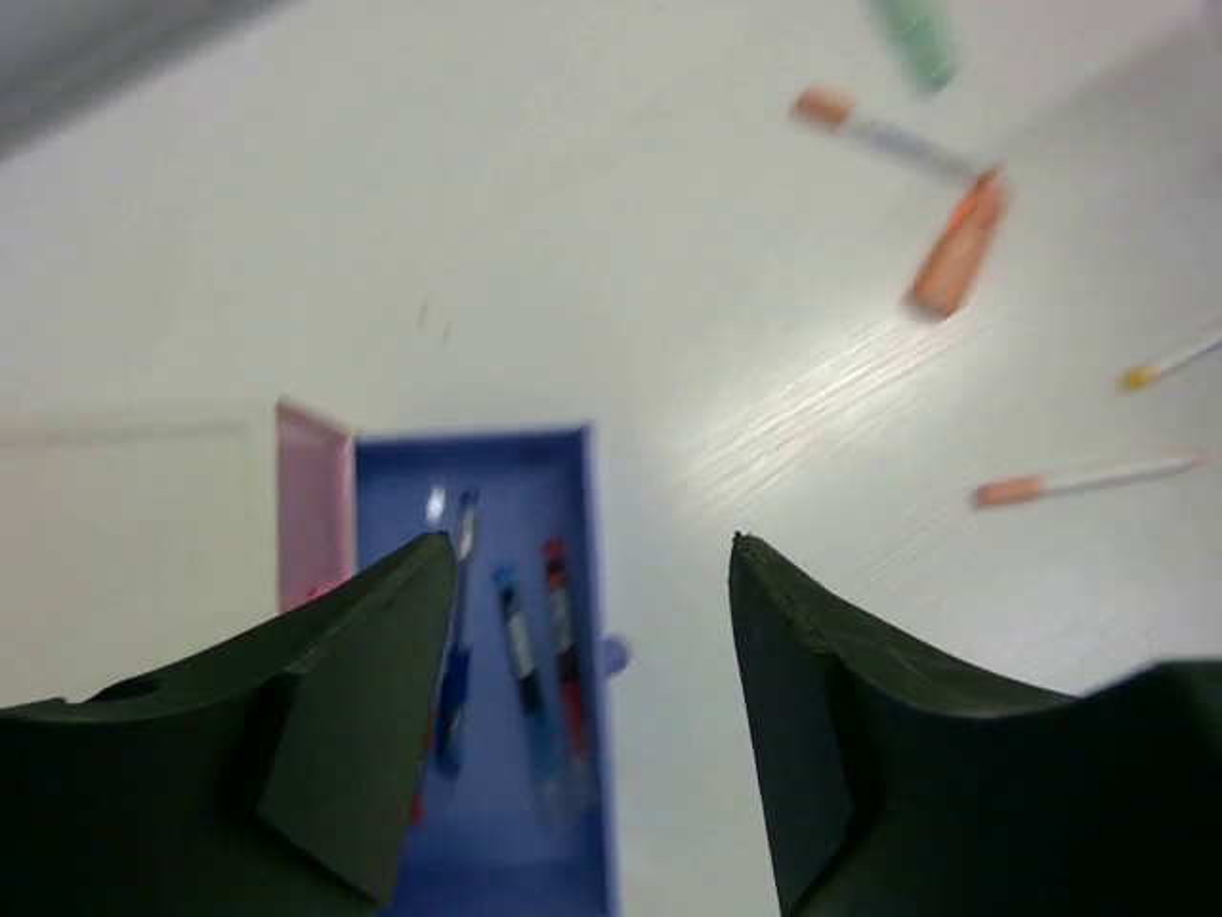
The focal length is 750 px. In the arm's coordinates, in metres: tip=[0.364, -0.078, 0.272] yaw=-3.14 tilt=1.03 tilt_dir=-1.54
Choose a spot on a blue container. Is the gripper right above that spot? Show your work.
Blue container: pixel (485, 851)
Going straight down, the gripper lands at: (624, 569)
Gap right in the image ≈ -0.074 m
Gap up in the image ≈ -0.147 m
Image right, in the arm's axes = (cos(yaw), sin(yaw)) = (cos(-3.14), sin(-3.14)) = (-1.000, -0.002)
Image up, in the arm's axes = (-sin(yaw), cos(yaw)) = (0.002, -1.000)
Move = gap right × image right + gap up × image up = -0.074 × (-1.000, -0.002) + (-0.147) × (0.002, -1.000) = (0.074, 0.147) m
Target = tip + move = (0.364, -0.078) + (0.074, 0.147) = (0.438, 0.069) m
Length of the move = √(0.074² + 0.147²) = 0.165 m
Lined up (within 0.02 m)? 0.165 ≥ 0.02, so no
